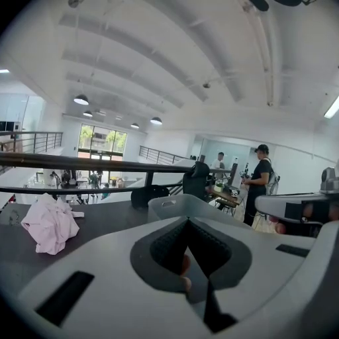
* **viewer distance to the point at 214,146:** 5.17m
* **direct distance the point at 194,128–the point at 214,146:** 1.83m
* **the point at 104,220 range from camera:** 0.48m
